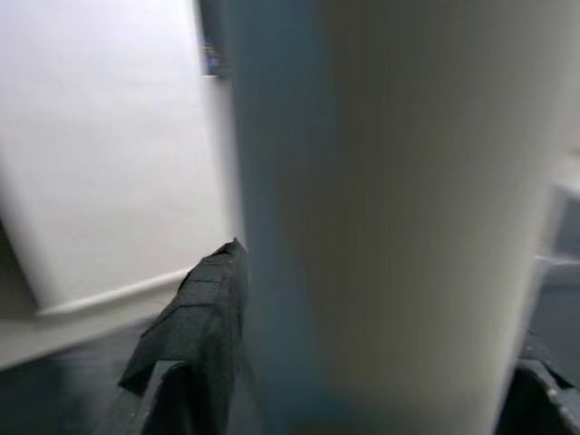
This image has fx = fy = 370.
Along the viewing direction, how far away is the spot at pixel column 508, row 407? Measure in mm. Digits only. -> 62
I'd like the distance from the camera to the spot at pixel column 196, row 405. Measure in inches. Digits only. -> 2.5
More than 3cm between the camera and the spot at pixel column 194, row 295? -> yes
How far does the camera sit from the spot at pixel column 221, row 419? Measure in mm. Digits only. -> 68
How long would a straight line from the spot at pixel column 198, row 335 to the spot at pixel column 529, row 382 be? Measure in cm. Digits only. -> 5.5
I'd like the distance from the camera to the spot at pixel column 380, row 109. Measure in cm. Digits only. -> 4.6
